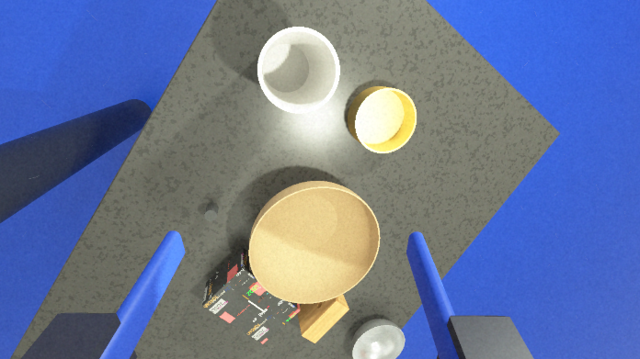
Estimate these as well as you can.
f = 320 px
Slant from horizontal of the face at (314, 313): 90°
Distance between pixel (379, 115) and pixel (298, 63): 5 in
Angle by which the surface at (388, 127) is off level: 0°
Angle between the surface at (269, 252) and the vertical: 44°
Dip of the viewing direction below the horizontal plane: 66°
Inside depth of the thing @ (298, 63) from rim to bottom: 4 in
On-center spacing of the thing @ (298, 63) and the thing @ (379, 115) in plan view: 6 in
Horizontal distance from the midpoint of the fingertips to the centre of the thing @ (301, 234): 7 in
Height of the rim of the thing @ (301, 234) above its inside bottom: 3 in
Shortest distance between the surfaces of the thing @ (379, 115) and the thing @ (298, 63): 3 in
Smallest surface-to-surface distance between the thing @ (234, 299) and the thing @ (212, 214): 3 in
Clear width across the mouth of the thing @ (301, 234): 7 in
